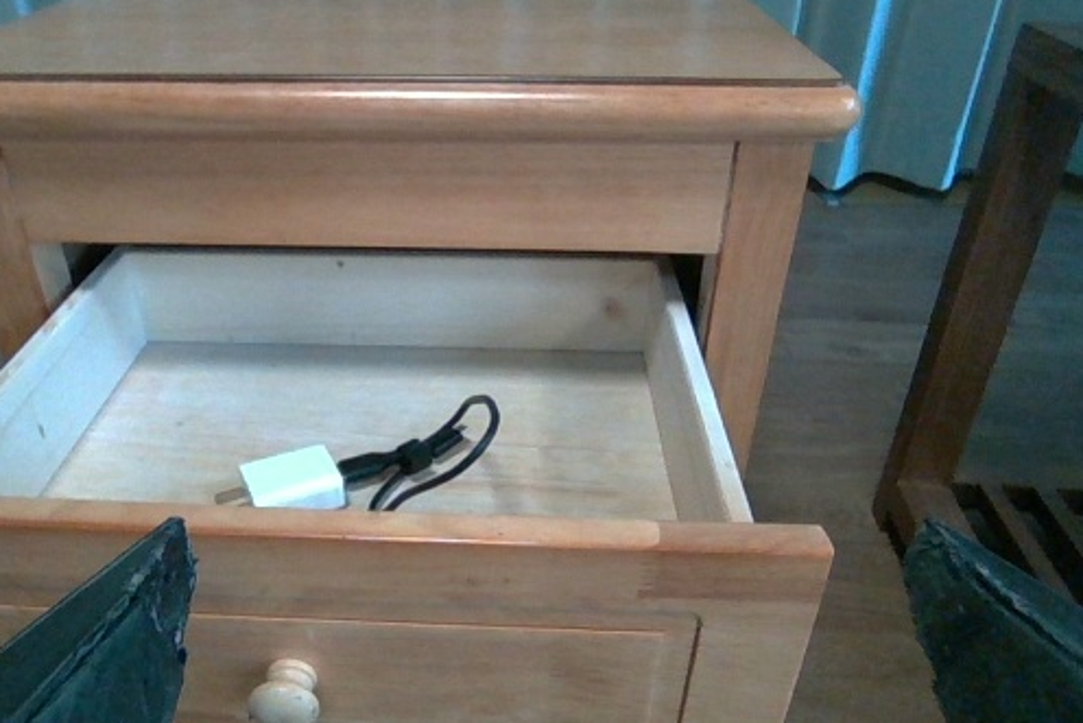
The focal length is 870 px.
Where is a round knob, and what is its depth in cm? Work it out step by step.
Pixel: (282, 704)
Edge pixels: (250, 696), (315, 696)
Size in the image = 315 - 250 = 65 px
Actual size ≈ 2.4 cm
Depth = focal length × actual size / size in the image = 870 × 2.4 / 65 = 32.1 cm
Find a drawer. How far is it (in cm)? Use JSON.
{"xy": [579, 619], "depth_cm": 30.1}
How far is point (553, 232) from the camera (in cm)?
45.3
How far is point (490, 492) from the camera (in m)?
0.457
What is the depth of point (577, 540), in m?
0.284
